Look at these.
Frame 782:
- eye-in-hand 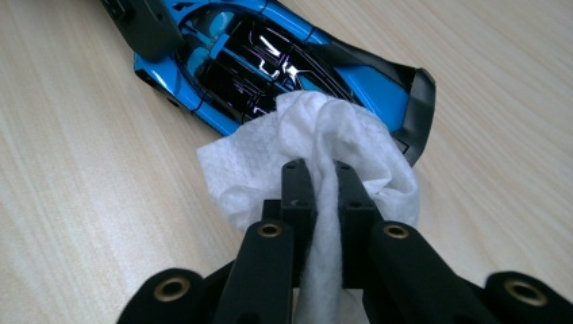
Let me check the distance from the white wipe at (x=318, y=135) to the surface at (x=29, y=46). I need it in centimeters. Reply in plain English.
About 17.8 cm apart.
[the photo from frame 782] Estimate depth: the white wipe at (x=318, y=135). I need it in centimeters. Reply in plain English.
10.0 cm, roughly.
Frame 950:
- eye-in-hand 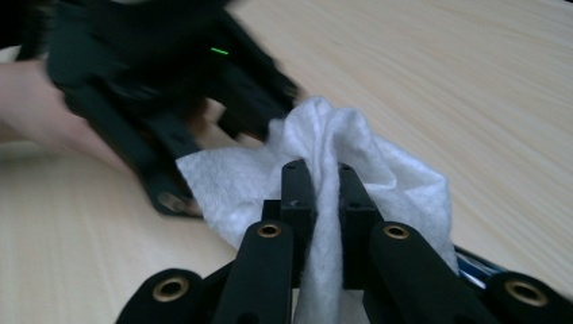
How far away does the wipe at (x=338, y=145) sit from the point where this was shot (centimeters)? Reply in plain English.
About 10.3 cm from the camera.
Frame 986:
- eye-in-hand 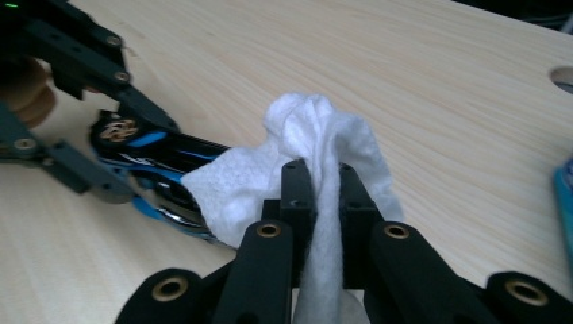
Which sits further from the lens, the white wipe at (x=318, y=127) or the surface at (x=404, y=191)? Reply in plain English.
The surface at (x=404, y=191), it's more distant.
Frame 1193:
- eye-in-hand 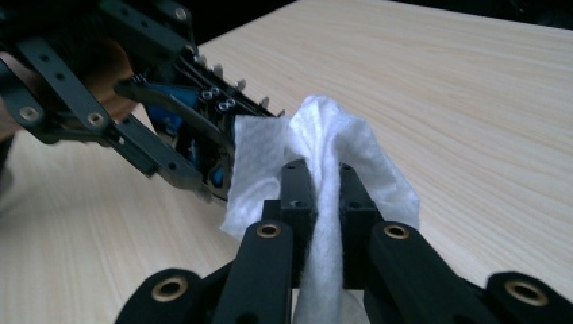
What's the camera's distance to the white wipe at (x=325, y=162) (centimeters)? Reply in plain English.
Depth: 9.3 cm.
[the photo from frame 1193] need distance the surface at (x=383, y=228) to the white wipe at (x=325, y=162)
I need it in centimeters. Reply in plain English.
Roughly 3.1 cm in a straight line.
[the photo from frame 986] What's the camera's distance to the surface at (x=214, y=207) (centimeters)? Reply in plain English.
Approximately 10.1 cm.
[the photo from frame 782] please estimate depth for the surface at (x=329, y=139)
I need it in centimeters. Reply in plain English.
That's 10.1 cm.
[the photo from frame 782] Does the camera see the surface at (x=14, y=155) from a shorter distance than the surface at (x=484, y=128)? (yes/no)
Yes.
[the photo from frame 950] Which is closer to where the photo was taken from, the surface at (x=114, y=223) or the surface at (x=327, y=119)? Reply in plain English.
The surface at (x=327, y=119) is closer to the camera.
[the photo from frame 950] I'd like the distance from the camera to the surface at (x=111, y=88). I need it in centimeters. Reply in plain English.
11.0 cm, roughly.
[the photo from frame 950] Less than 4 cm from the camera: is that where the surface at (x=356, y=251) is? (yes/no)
No.
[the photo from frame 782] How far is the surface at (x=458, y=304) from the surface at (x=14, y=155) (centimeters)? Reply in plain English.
I'd say 17.9 cm.
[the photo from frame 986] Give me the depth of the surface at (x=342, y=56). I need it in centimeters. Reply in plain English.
I'd estimate 29.9 cm.
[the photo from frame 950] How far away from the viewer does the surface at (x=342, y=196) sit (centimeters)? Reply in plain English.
That's 8.2 cm.
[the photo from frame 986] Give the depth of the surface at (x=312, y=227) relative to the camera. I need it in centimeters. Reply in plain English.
It's 7.8 cm away.
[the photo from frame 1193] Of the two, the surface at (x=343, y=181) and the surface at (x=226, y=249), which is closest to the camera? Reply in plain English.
It's the surface at (x=343, y=181).
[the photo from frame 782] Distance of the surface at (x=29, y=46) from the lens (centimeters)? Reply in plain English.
I'd estimate 16.5 cm.
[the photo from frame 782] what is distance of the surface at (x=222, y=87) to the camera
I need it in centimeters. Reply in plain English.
That's 14.5 cm.
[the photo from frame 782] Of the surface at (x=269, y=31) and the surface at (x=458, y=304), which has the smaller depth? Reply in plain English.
Pretty sure it's the surface at (x=458, y=304).
